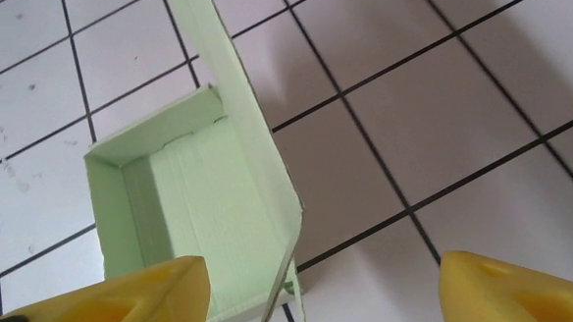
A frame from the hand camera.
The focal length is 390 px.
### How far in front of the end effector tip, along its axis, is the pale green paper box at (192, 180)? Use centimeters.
17.9 cm

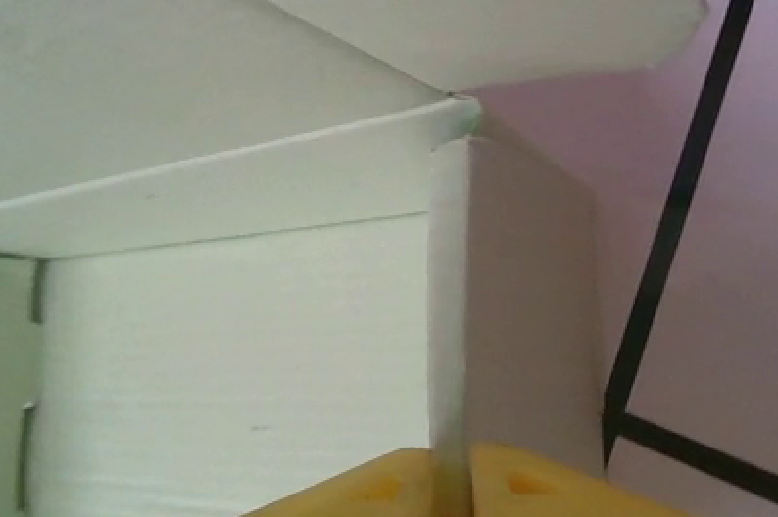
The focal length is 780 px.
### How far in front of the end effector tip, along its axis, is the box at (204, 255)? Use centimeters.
7.9 cm

